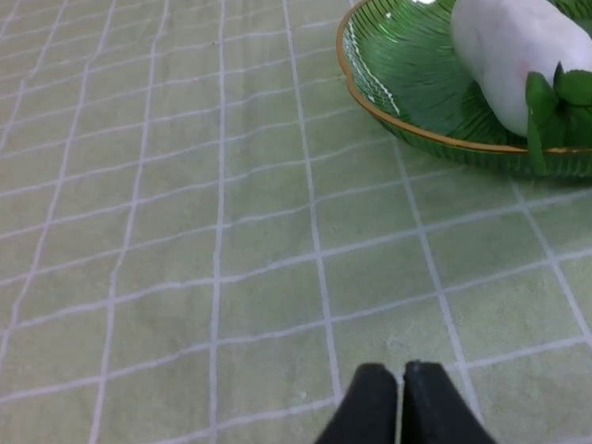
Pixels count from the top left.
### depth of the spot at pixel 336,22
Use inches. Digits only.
19.8

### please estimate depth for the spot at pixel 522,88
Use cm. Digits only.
30.2

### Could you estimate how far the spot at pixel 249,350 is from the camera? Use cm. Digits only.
29.7

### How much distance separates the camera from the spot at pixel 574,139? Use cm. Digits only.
27.8

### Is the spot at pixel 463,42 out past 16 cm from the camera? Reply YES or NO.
YES

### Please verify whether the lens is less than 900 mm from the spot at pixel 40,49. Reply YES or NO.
YES

